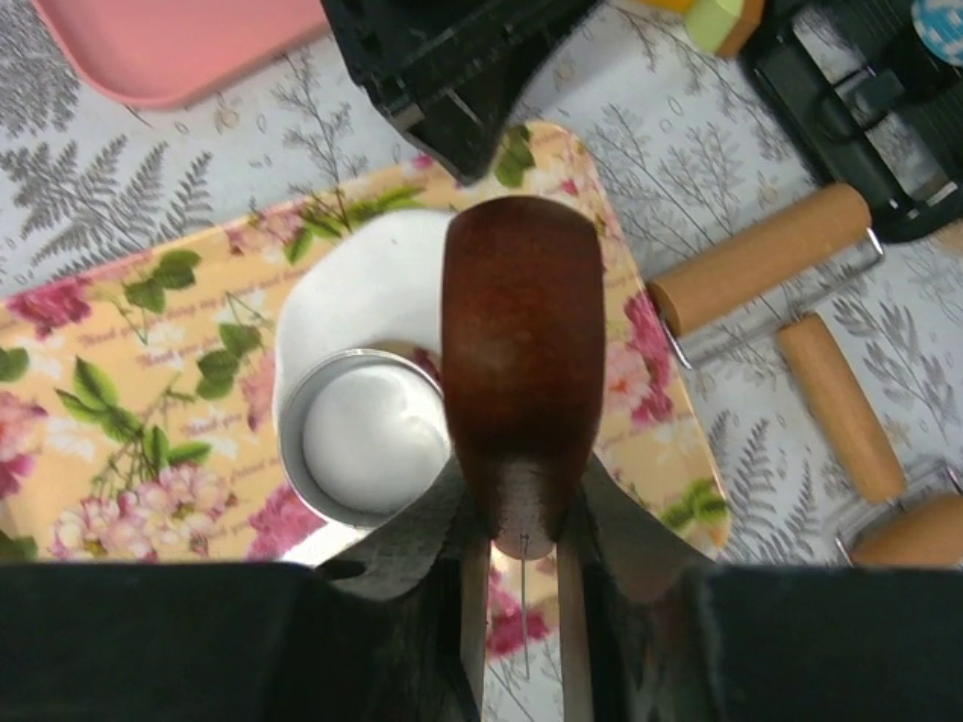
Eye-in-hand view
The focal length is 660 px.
Question: Is the brown wooden handle at (813, 357) over 4 centimeters wide?
Answer: no

Question: If we moved the brown wooden handle at (813, 357) instead of the camera, which way sideways would it need to go to be horizontally centred in the photo?
Answer: left

Question: Taking the dark wooden handle at (523, 313) as the fixed target, in which direction, right or left, must the floral tray at (90, 387) travel within the frame?
Answer: right

Question: If someone dragged the dark wooden handle at (523, 313) to the brown wooden handle at (813, 357), would that drag bring the object closer to the camera or farther from it?
Answer: farther

Question: Depth check: is the dark wooden handle at (523, 313) closer to or farther from the camera than the floral tray at (90, 387) is? Answer closer or farther.
Answer: closer

